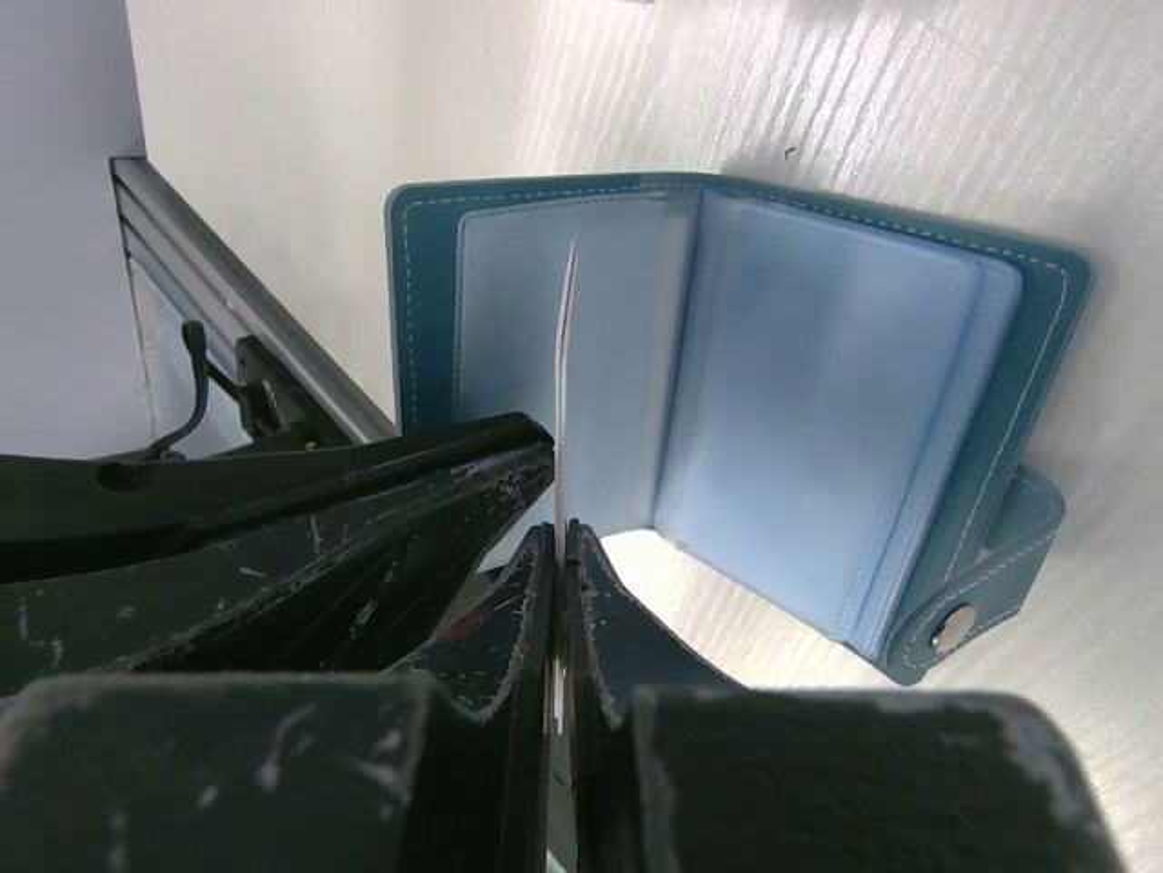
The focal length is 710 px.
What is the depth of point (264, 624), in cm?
12.1
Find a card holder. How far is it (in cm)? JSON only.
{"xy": [809, 373], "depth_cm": 16.1}
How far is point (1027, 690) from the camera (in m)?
0.153
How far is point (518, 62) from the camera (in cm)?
20.0
